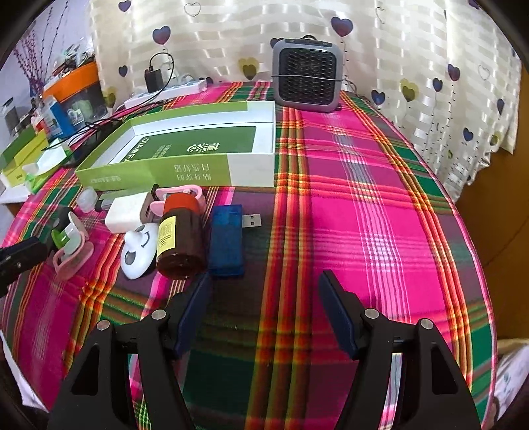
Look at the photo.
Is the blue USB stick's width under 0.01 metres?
No
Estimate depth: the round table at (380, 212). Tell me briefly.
Estimated at 0.158 metres.
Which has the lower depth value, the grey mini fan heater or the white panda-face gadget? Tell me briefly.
The closer one is the white panda-face gadget.
